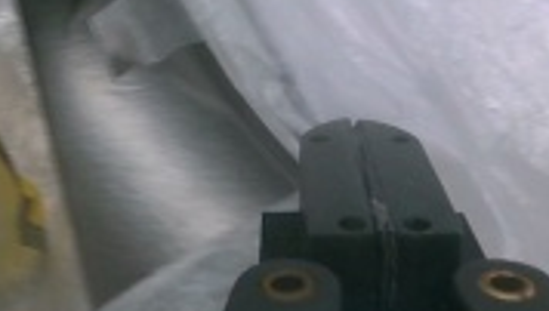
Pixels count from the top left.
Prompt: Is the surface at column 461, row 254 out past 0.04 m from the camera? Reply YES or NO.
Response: YES.

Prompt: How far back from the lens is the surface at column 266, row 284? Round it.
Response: About 0.07 m.

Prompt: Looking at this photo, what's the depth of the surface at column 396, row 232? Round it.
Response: About 0.08 m.

